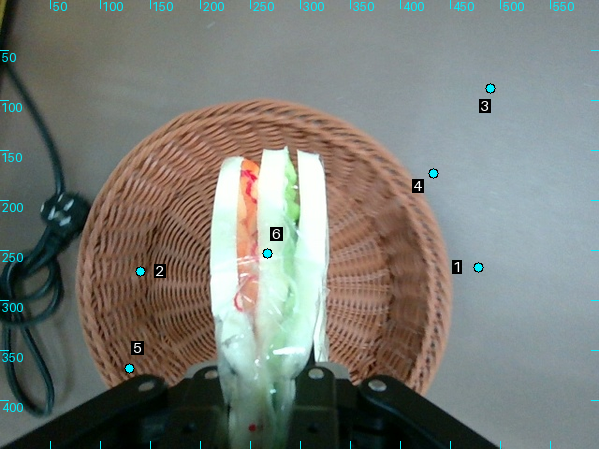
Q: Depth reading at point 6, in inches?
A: Estimated at 5.4 inches.
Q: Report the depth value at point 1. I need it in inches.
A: Depth: 12.1 inches.
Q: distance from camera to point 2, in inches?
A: I'd estimate 12.9 inches.
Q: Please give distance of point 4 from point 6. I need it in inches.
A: Straight line: 8.6 inches.
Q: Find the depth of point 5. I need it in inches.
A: 12.1 inches.
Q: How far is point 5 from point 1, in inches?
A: 12.2 inches
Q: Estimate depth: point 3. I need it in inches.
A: Around 11.7 inches.
